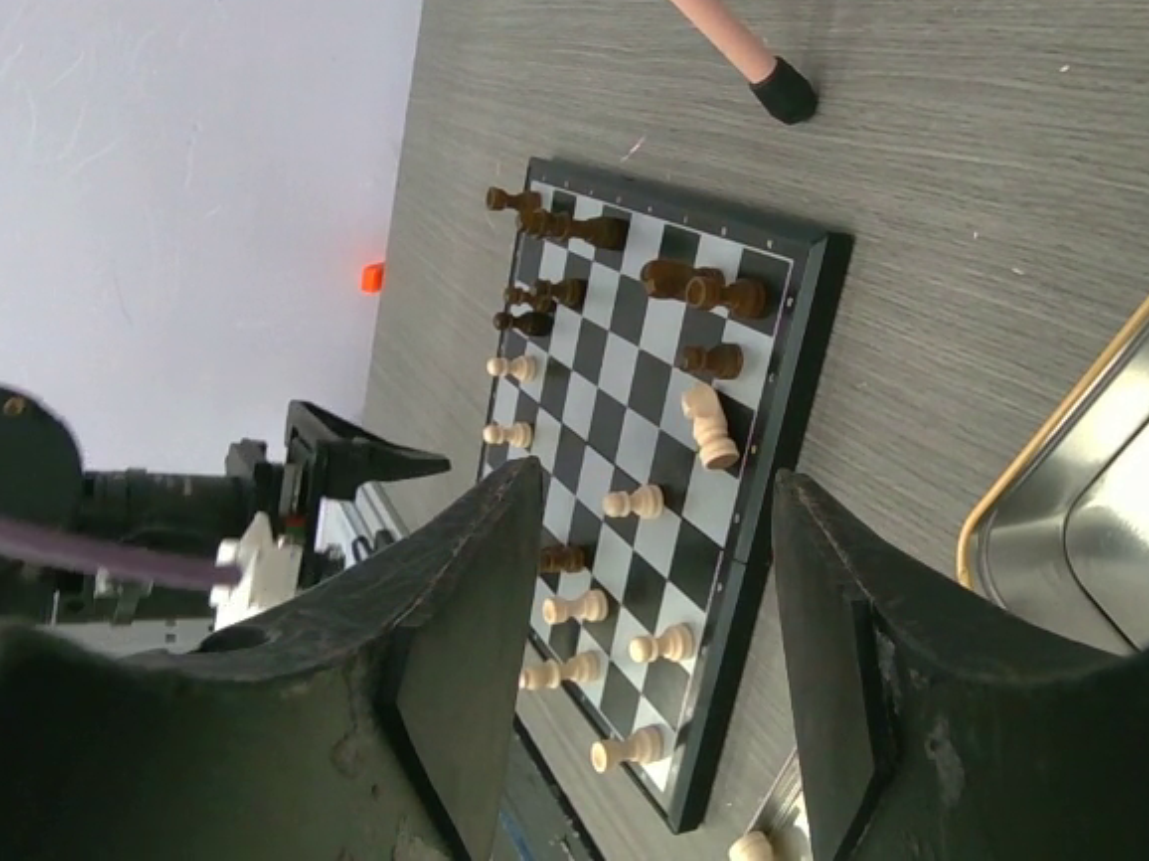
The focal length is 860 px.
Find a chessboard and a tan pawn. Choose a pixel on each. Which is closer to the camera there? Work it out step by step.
Chessboard: pixel (625, 335), depth ≈ 44.8 cm
Tan pawn: pixel (637, 750), depth ≈ 40.4 cm
Depths: 40.4 < 44.8
Answer: tan pawn
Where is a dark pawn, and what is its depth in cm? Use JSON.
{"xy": [718, 362], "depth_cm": 36.8}
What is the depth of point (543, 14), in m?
0.579
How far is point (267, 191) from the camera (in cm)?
84.3
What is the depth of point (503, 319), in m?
0.520
